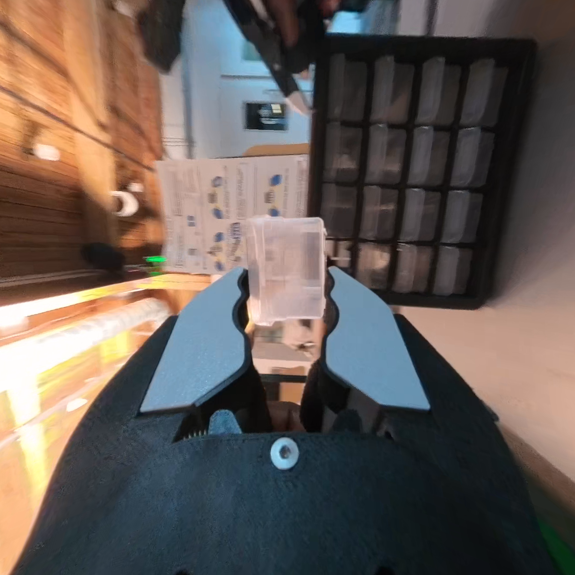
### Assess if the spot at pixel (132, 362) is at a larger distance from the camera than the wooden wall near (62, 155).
no

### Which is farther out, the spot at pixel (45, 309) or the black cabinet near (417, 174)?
The spot at pixel (45, 309) is deeper.

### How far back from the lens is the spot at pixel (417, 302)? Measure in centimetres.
Approximately 28 centimetres.

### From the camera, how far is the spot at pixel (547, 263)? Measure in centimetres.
Its depth is about 22 centimetres.

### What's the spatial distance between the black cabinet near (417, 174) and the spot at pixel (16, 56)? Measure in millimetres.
Close to 3701 millimetres.

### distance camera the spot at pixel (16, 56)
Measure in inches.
Depth: 84 inches.

